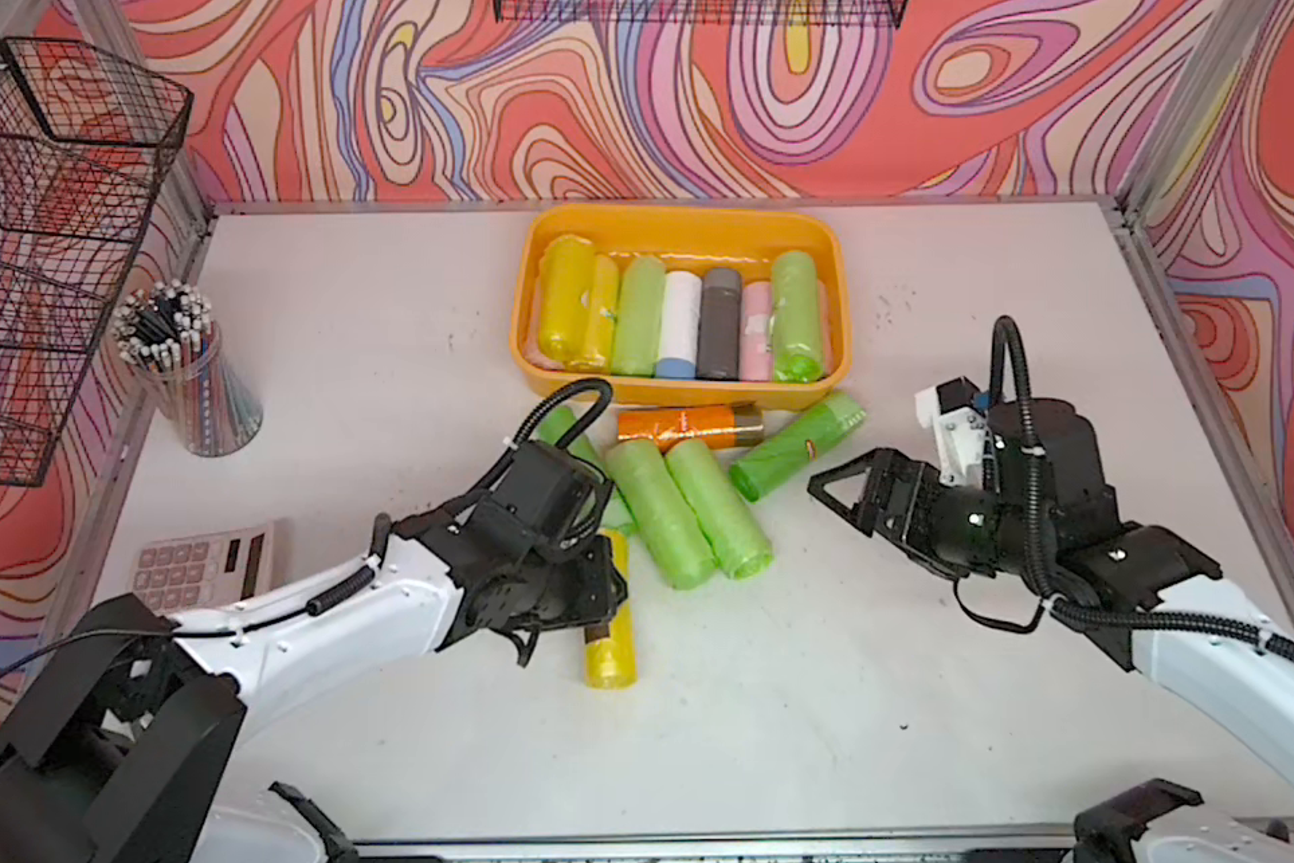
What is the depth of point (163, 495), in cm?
97.9
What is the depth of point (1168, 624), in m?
0.557
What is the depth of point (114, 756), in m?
0.467
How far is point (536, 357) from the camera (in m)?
1.006
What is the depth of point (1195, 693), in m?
0.553
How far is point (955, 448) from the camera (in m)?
0.770
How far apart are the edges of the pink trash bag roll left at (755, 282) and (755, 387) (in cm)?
12.2
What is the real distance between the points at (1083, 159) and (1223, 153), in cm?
16.0
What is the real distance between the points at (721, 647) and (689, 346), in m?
0.306
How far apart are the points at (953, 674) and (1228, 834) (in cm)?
27.1
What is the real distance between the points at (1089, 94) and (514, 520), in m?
0.868
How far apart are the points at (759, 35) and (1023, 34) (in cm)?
29.1
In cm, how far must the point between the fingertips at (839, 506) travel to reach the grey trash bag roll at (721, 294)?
32.6
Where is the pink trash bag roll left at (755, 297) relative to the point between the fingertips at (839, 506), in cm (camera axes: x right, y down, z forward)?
-3.9, -17.7, 24.4
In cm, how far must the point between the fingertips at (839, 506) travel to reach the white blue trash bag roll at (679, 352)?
26.4
